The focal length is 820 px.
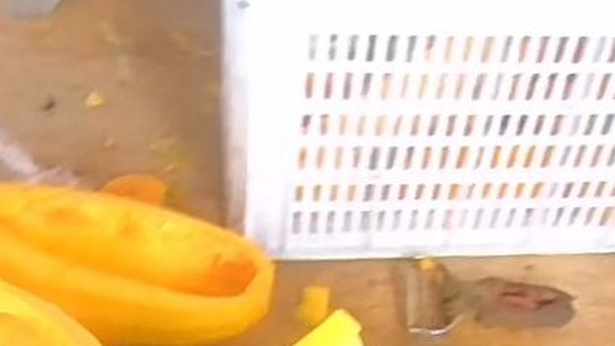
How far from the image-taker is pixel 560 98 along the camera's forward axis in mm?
724

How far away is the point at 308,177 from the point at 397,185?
0.280 feet

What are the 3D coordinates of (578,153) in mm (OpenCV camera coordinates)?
(252, -18, 770)

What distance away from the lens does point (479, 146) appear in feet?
2.453

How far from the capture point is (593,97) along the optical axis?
28.83 inches

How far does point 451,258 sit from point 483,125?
5.77 inches

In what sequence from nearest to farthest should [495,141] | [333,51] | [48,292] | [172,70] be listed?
[48,292], [333,51], [495,141], [172,70]

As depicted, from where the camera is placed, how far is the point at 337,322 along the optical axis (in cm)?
64.2

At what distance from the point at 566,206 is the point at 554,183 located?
3.6 centimetres

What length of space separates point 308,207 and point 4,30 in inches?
23.81

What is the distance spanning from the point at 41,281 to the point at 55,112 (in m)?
0.406

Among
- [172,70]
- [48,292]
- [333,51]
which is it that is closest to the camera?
[48,292]

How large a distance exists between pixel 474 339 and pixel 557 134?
0.657ft

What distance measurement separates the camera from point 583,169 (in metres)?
0.782

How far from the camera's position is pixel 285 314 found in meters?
0.763

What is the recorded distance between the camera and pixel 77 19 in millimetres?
1169

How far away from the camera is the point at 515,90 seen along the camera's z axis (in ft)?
2.345

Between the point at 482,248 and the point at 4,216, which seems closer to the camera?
the point at 4,216

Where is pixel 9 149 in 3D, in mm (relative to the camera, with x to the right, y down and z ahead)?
(-304, -24, 824)

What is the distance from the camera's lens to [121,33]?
114.3 centimetres

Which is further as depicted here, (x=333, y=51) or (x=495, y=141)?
(x=495, y=141)

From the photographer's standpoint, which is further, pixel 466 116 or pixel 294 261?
pixel 294 261

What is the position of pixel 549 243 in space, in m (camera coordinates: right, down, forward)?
(0.243, 0.070, 0.834)
